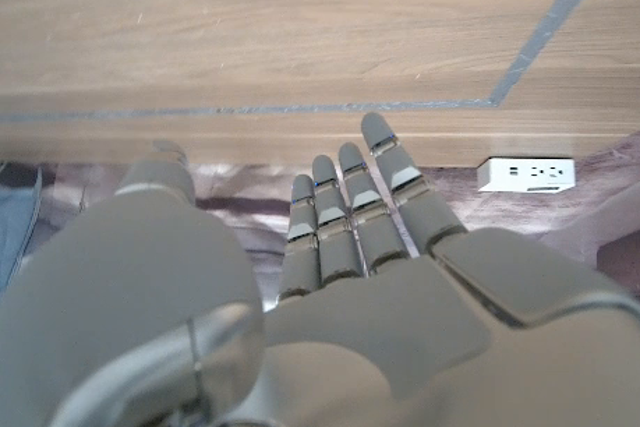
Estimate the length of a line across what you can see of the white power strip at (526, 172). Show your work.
Real size: about 5.6 cm
Opposite edges: (526, 158), (526, 191)
Apparent size = 191 - 158 = 33 px
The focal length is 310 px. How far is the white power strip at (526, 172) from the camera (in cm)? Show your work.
Distance = focal length * real size / apparent size = 310 * 5.6 / 33 = 52.6 cm
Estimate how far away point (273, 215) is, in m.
0.69
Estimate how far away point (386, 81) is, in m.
0.36
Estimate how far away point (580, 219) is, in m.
0.60
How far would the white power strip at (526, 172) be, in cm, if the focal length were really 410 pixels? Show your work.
Distance = focal length * real size / apparent size = 410 * 5.6 / 33 = 69.6 cm
